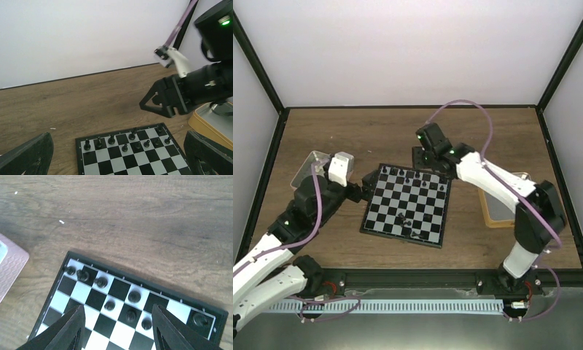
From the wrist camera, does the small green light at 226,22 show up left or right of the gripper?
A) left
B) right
B)
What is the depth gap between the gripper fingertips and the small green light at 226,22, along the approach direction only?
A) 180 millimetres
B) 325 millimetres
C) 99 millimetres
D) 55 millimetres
C)
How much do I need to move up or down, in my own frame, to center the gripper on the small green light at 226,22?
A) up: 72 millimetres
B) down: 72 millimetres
A)
